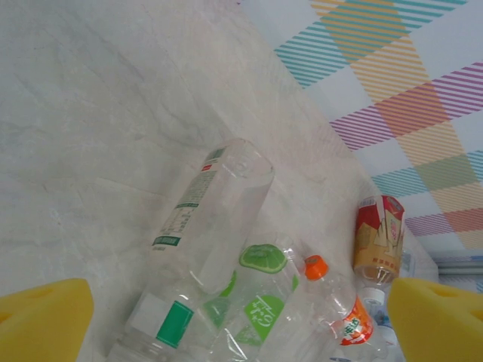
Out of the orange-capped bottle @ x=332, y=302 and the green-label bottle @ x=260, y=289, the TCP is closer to the green-label bottle.
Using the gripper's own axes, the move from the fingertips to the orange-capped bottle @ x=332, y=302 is 11.6 cm to the right, 21.9 cm down and 19.1 cm forward.
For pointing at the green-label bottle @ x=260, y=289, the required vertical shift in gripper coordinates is down.
